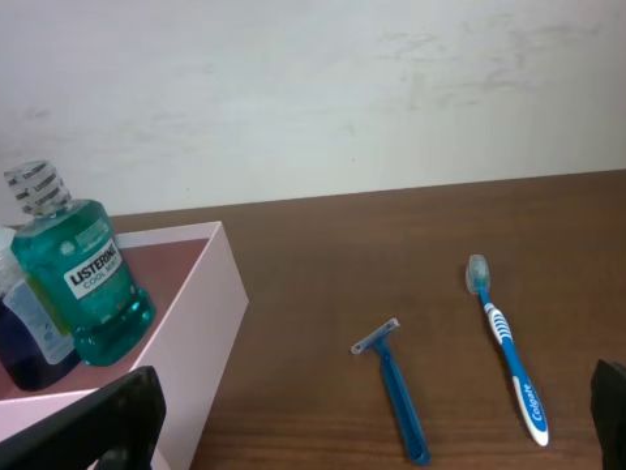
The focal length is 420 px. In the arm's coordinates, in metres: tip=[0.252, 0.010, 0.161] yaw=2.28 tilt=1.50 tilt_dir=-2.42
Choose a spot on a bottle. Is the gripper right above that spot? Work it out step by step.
Bottle: pixel (65, 252)
Spot straight below the gripper: below the picture
Offset right in the picture ≈ -0.244 m
Offset up in the picture ≈ 0.208 m
Picture right, in the arm's axes = (cos(yaw), sin(yaw)) = (cos(2.28), sin(2.28)) = (-0.651, 0.759)
Picture up, in the arm's axes = (-sin(yaw), cos(yaw)) = (-0.759, -0.651)
Move = offset right × picture right + offset up × picture up = -0.244 × (-0.651, 0.759) + 0.208 × (-0.759, -0.651) = (0.001, -0.321) m
Target = tip + move = (0.252, 0.010) + (0.001, -0.321) = (0.253, -0.311) m
Length of the move = √(0.001² + (-0.321)²) = 0.321 m
Lined up (within 0.02 m)? 0.321 ≥ 0.02, so no
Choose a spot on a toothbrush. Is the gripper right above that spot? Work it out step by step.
Toothbrush: pixel (477, 276)
Spot straight below the gripper: below the picture
Offset right in the picture ≈ 0.081 m
Offset up in the picture ≈ 0.254 m
Picture right, in the arm's axes = (cos(yaw), sin(yaw)) = (cos(2.28), sin(2.28)) = (-0.651, 0.759)
Picture up, in the arm's axes = (-sin(yaw), cos(yaw)) = (-0.759, -0.651)
Move = offset right × picture right + offset up × picture up = 0.081 × (-0.651, 0.759) + 0.254 × (-0.759, -0.651) = (-0.246, -0.104) m
Target = tip + move = (0.252, 0.010) + (-0.246, -0.104) = (0.006, -0.094) m
Length of the move = √((-0.246)² + (-0.104)²) = 0.267 m
Lined up (within 0.02 m)? 0.267 ≥ 0.02, so no
